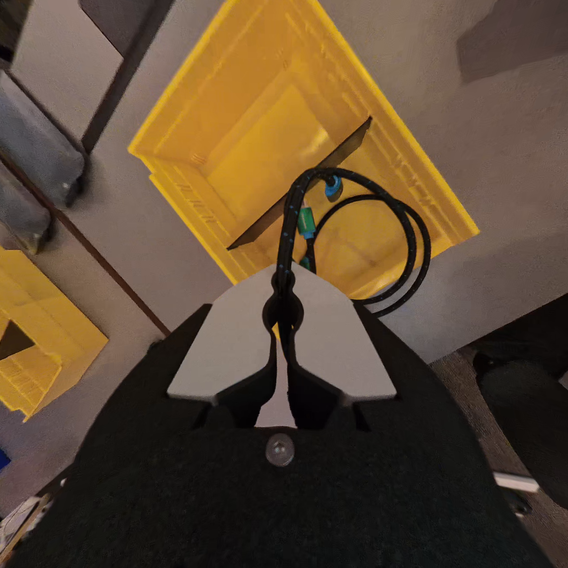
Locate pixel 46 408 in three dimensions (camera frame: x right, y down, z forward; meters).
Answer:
(-0.626, 0.327, 0.628)

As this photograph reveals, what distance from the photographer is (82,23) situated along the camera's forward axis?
1.082 feet

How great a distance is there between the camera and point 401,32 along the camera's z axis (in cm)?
25.2

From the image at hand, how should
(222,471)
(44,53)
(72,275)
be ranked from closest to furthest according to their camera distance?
(222,471) < (44,53) < (72,275)

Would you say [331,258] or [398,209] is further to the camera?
[331,258]

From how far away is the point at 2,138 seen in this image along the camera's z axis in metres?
0.400

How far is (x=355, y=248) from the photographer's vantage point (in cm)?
31.9

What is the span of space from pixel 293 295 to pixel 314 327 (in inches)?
0.78

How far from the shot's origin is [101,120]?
1.189 ft

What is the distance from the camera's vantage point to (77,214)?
420 millimetres

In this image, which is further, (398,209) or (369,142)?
(369,142)

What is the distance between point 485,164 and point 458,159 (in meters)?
0.028

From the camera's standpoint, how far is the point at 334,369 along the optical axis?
2.74 inches

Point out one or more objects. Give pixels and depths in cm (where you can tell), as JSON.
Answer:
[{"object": "dark divider", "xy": [269, 219]}, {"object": "black braided HDMI cable", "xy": [287, 221]}, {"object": "blue plug", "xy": [332, 188], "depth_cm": 27.0}, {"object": "grey table", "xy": [491, 184], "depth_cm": 26.8}, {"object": "yellow bin", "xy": [245, 101], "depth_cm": 29.3}, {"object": "green plug", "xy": [306, 222], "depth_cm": 27.2}]

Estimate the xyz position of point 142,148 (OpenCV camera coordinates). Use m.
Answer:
(-0.153, -0.146, 0.257)

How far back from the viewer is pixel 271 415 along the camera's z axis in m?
0.435

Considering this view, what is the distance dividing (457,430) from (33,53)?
25.36 inches

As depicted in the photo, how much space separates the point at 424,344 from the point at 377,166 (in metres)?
0.244
